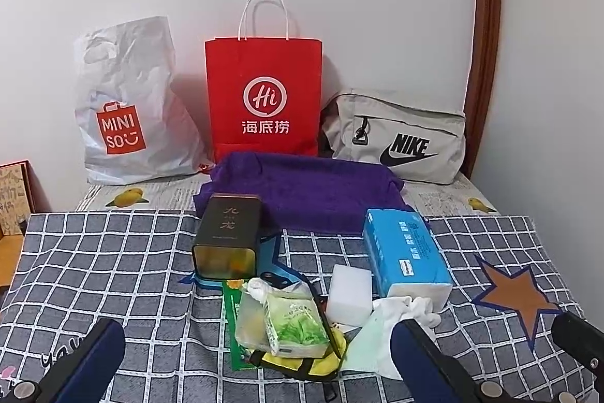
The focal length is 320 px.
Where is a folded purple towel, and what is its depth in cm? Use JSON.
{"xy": [310, 189], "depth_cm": 60.0}
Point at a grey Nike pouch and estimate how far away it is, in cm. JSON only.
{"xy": [398, 140], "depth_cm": 61.2}
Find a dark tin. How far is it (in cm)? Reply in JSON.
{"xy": [228, 240], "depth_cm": 38.8}
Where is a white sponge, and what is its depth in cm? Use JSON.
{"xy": [350, 296], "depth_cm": 34.5}
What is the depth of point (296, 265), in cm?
43.6
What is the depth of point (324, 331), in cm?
29.6
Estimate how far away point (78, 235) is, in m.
0.475
